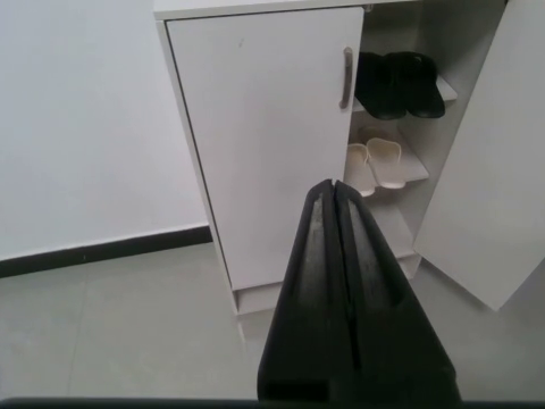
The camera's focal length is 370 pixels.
the spot at pixel (36, 341)–the closed door seen at (270, 125) distance ... 33 in
the closed door seen at (270, 125) depth estimate ... 21 in
nearest to cam (the spot at pixel (36, 341)|the spot at pixel (221, 71)) ... The spot at pixel (221, 71)
range the spot at pixel (355, 164) to the spot at pixel (221, 71) ... 17 in
farther item, the spot at pixel (194, 19) vs the spot at pixel (491, 351) ... The spot at pixel (491, 351)
the spot at pixel (158, 40)-the spot at pixel (355, 164) closer to camera ... The spot at pixel (158, 40)
sensor-to-spot at pixel (36, 84) distance ... 29 in
the spot at pixel (491, 351) to the spot at pixel (158, 40) dist ... 41 in
